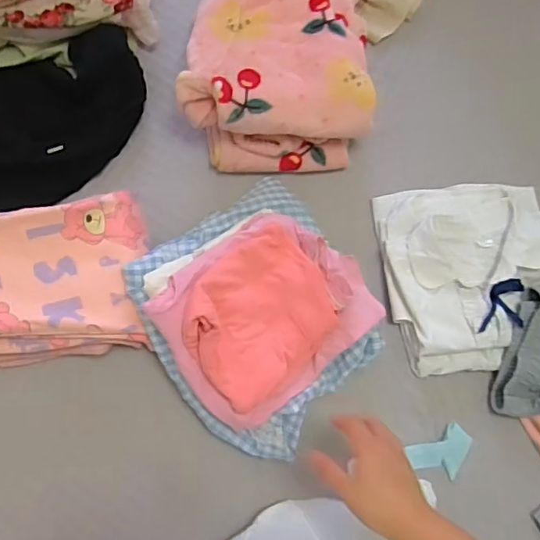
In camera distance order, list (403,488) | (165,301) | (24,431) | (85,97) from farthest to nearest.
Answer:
(85,97) → (24,431) → (165,301) → (403,488)

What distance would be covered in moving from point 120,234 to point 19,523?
383 millimetres

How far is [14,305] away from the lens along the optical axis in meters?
0.62

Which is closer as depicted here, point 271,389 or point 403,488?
point 403,488

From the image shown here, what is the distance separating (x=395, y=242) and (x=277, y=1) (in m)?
0.37

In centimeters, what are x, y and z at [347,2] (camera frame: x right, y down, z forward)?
(11.0, -38.5, 77.6)

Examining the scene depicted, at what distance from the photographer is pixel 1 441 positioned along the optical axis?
26.72 inches

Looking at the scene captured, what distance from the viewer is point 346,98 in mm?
693

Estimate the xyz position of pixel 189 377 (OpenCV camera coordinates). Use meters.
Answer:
(-0.097, 0.128, 0.635)

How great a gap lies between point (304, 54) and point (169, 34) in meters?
0.25

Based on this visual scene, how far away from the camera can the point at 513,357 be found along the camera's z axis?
0.72 m

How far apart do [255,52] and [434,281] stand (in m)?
0.39

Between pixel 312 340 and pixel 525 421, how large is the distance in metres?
0.31

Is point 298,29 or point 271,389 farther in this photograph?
point 298,29

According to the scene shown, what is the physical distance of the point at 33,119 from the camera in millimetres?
747

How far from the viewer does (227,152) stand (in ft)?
2.49

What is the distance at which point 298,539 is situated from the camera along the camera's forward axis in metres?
0.58

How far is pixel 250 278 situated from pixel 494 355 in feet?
1.15

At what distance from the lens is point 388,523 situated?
18.39 inches

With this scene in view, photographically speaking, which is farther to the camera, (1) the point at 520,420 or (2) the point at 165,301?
(1) the point at 520,420

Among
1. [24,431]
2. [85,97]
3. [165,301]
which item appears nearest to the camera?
[165,301]

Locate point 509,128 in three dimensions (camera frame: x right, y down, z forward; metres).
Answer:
(0.490, -0.290, 1.125)

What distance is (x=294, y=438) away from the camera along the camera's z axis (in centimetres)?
67.7
